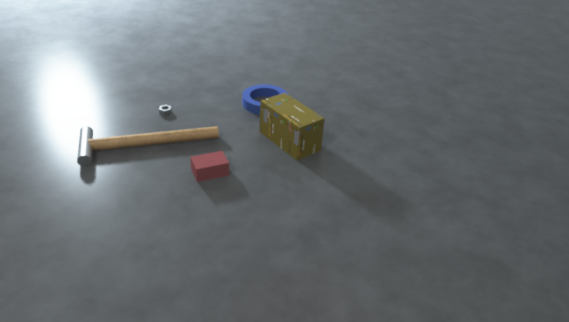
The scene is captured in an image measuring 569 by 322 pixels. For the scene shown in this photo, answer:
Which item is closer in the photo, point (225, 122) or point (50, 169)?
point (50, 169)

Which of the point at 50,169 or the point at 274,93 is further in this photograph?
the point at 274,93

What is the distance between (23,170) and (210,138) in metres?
0.365

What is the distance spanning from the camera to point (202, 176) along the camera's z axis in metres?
0.942

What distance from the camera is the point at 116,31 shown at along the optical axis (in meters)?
1.524

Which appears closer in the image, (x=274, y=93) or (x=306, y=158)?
(x=306, y=158)

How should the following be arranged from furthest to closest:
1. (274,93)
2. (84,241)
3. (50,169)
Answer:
(274,93) → (50,169) → (84,241)

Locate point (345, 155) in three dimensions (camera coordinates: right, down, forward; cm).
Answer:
(13.0, -1.2, 104.5)

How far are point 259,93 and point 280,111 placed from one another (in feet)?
0.739

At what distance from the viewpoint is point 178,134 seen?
103.4 cm

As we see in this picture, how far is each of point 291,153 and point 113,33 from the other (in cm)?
81.9

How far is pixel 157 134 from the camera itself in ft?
3.365

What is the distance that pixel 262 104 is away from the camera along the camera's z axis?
105.1 centimetres

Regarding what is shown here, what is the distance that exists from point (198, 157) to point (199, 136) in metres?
0.100

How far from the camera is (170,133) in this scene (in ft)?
3.384

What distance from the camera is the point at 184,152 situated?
1.021 m

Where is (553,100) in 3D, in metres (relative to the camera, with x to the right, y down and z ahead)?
(0.712, -0.159, 1.305)

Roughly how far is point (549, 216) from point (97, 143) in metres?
0.884

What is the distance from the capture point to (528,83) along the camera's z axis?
54.48 inches

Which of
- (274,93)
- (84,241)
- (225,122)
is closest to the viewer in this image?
(84,241)

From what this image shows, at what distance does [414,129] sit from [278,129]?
33.4 centimetres

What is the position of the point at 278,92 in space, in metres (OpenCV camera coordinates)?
(-0.016, -0.169, 1.214)

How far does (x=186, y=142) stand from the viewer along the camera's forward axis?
1.052 m
